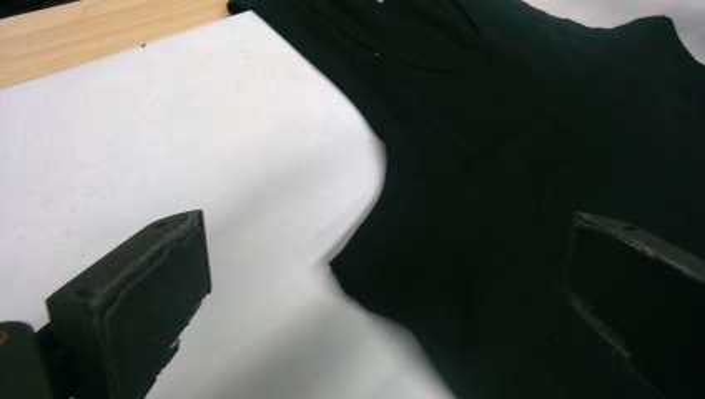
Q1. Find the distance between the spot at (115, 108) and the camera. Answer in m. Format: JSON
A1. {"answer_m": 0.198}

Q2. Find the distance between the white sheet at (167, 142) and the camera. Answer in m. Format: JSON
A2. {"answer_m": 0.192}

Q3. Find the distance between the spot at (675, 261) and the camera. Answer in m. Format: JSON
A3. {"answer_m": 0.065}

